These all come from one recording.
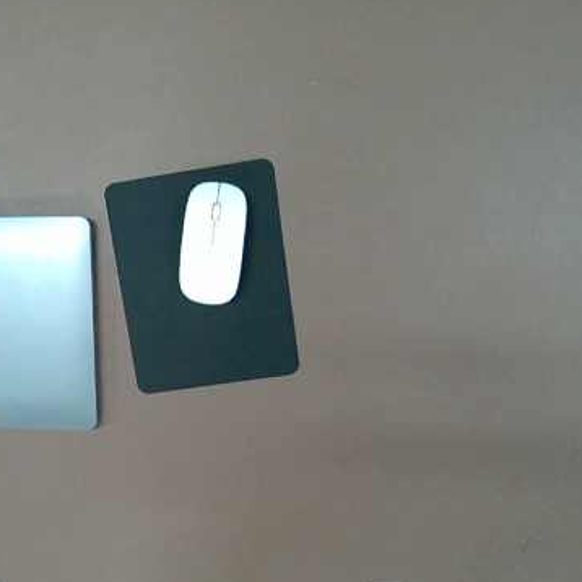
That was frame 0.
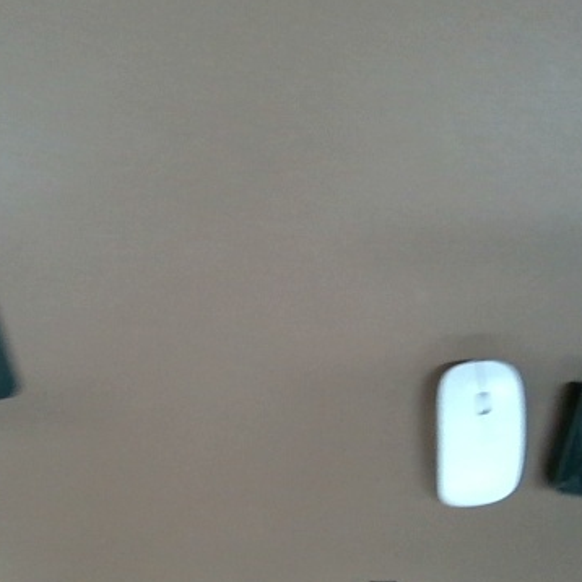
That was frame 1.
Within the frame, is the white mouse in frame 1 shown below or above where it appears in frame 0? below
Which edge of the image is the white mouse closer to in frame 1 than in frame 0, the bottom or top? bottom
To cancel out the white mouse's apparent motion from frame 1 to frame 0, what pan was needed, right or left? left
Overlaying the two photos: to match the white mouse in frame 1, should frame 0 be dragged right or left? right
